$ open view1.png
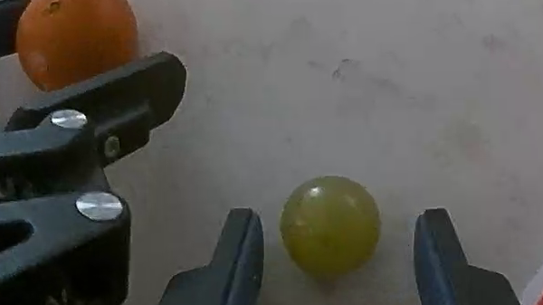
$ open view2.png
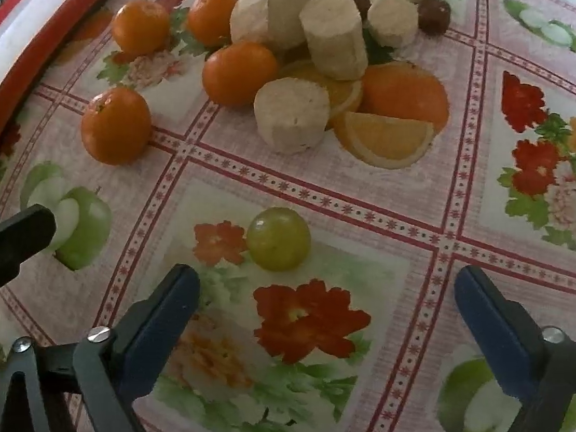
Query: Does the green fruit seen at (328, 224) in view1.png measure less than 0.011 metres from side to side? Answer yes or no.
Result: no
